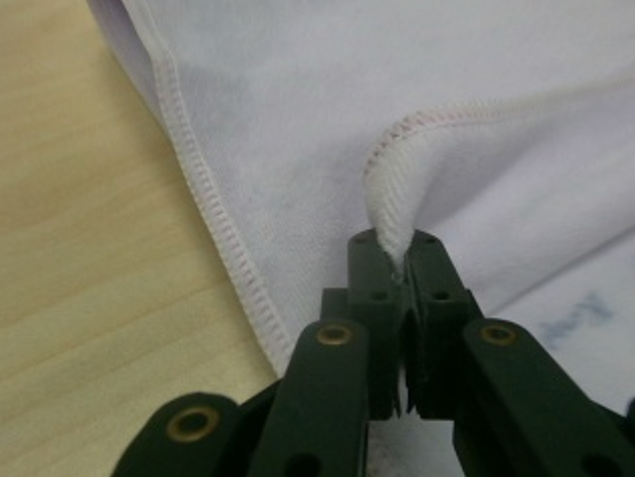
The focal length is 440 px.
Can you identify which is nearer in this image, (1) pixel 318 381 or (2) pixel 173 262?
(1) pixel 318 381

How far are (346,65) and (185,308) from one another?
104mm

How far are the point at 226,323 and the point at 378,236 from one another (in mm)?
45

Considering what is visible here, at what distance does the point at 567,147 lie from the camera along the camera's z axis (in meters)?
0.159

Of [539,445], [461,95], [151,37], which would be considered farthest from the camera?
[461,95]

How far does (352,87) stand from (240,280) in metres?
0.091

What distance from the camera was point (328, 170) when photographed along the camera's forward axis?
131 mm

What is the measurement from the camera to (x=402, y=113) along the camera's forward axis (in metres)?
0.156

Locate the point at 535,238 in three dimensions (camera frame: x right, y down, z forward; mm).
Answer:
(68, 0, 130)

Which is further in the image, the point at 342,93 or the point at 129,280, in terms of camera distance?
the point at 342,93

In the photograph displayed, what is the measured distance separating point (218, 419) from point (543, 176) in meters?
0.137

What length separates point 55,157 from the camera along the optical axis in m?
0.141

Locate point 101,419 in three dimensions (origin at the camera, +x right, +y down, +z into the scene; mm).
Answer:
(-50, 42, 105)

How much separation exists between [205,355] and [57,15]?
5.86 inches

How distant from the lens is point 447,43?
0.180 m

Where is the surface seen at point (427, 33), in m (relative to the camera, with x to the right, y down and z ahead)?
(0.046, -0.086, 0.179)

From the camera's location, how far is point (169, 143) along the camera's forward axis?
0.491ft

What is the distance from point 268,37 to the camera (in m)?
0.156

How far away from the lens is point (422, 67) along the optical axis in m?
0.171

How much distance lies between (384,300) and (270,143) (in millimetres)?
72

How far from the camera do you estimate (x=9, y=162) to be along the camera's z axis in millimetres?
139

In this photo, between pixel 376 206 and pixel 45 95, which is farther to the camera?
pixel 45 95

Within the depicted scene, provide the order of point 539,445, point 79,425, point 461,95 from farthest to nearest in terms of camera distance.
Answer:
point 461,95
point 79,425
point 539,445
